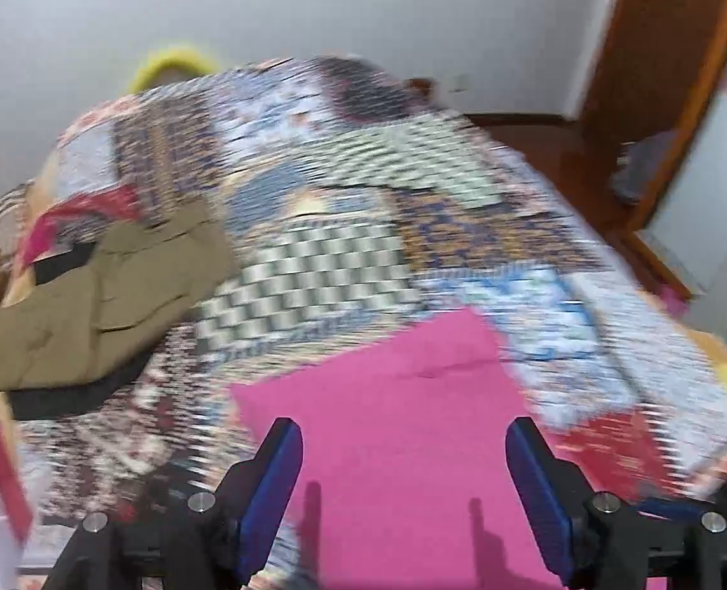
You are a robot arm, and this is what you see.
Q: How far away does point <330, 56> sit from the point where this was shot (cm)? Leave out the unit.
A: 65.8
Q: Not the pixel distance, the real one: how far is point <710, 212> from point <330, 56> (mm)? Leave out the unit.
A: 1231
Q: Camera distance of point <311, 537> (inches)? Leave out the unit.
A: 6.4
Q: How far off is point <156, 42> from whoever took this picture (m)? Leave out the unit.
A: 1.001
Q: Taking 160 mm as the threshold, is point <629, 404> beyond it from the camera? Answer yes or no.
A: Yes
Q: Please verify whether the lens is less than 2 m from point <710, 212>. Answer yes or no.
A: Yes
